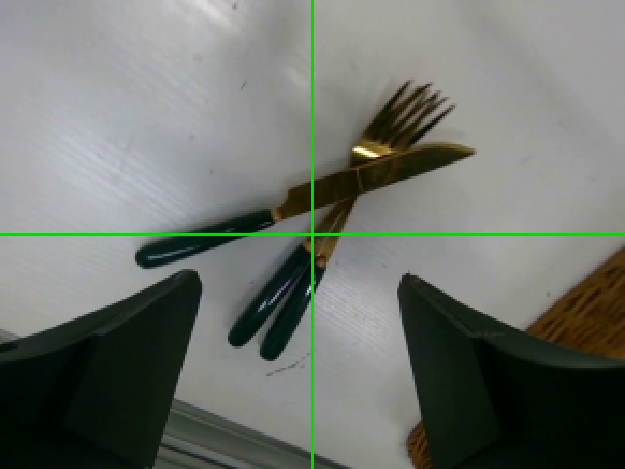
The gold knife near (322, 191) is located 3.0 inches from the end effector's fingertips.
